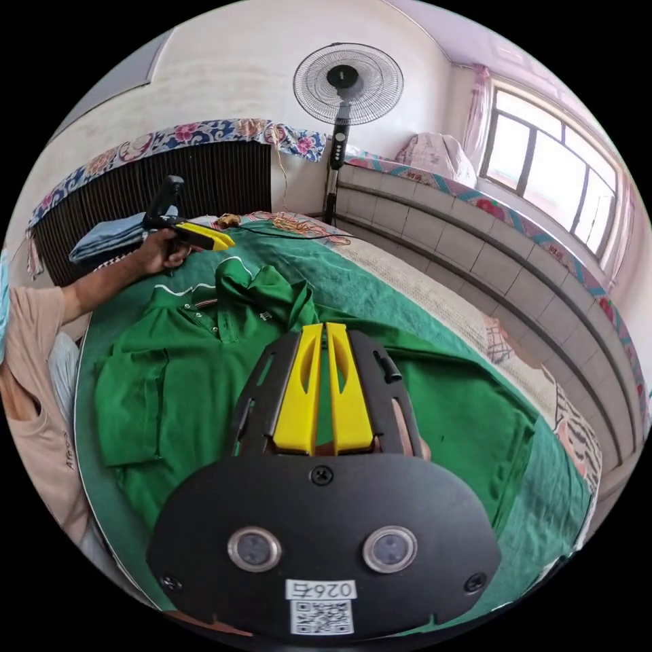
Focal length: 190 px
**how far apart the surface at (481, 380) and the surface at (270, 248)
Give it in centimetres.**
90.3

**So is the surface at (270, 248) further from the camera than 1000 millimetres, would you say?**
no

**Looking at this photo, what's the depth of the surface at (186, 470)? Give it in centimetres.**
22.3

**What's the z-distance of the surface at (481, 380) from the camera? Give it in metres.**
0.393

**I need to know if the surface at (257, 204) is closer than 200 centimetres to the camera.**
yes

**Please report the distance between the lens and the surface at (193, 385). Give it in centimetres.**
31.8

